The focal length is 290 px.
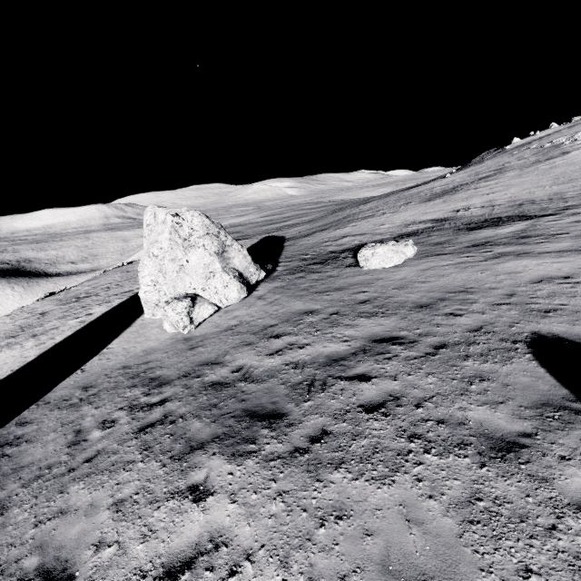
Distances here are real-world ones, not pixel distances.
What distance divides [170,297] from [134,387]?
5.15 metres

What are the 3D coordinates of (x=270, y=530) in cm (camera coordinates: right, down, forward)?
(-30, 349, 423)

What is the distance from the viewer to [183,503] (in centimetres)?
501

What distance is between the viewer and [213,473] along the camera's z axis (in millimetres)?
5348

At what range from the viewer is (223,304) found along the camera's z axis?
15.0 metres

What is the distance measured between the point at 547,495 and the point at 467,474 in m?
0.94

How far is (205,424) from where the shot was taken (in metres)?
6.83

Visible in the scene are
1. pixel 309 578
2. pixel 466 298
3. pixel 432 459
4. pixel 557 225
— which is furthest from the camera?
pixel 557 225

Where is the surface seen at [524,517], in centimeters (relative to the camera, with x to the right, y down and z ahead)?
(303, 294, 376)

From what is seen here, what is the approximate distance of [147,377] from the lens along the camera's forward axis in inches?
419

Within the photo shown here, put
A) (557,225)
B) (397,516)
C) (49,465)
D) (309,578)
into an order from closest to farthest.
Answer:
1. (309,578)
2. (397,516)
3. (49,465)
4. (557,225)

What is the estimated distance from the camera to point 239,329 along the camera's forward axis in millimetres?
12492

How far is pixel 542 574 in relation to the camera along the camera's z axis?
10.6ft

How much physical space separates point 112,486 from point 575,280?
14119 millimetres

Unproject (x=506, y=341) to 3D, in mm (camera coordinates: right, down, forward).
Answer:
(5372, 1278, 7238)

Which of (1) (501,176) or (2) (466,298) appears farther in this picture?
(1) (501,176)

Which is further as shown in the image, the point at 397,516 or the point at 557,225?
the point at 557,225

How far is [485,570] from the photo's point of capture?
3367 mm

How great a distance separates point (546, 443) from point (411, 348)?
338cm

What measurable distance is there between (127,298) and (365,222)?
2418 cm

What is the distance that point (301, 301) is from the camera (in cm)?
1304

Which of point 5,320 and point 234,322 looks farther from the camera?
point 5,320

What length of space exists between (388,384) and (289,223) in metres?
60.0
